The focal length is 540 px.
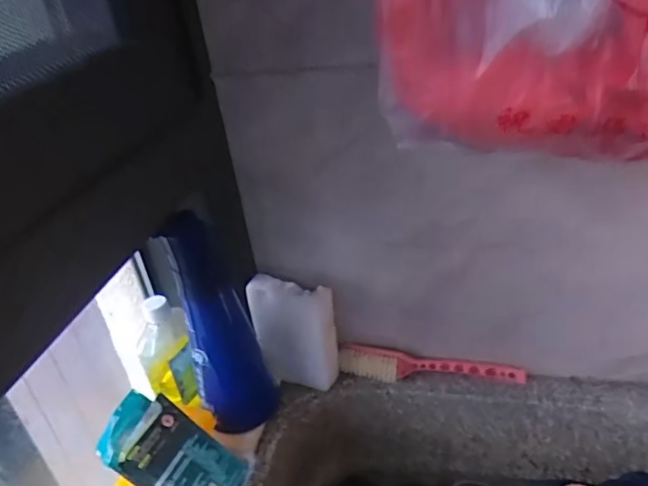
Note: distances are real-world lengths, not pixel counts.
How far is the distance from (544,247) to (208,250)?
0.335 m

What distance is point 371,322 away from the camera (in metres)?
0.656

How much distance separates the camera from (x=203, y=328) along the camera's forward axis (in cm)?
55.3

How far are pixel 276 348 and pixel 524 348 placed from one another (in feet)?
0.942

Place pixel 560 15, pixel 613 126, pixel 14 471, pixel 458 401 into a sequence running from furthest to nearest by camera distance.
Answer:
pixel 458 401, pixel 14 471, pixel 613 126, pixel 560 15

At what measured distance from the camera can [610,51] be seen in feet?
0.893

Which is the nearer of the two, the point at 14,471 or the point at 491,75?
the point at 491,75

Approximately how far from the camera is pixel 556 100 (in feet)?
0.972

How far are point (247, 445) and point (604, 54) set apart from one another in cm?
48.3

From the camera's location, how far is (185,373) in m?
0.607

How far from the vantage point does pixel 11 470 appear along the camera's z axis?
547 mm

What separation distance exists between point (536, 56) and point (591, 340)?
417 millimetres

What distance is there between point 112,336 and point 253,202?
1.196 feet

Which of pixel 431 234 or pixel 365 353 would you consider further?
pixel 365 353

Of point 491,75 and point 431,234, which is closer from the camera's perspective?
point 491,75

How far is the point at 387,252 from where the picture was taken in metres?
0.599

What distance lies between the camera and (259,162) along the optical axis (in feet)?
2.241

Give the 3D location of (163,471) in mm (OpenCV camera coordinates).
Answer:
(-150, 212, 504)

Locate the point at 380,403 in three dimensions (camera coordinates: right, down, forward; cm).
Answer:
(7.0, 19.7, 66.3)

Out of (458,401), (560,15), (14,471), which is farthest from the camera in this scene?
(458,401)

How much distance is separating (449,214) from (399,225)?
0.183 ft

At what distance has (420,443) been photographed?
69.6cm

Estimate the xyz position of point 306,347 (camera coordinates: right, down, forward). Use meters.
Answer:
(-0.021, 0.121, 0.628)
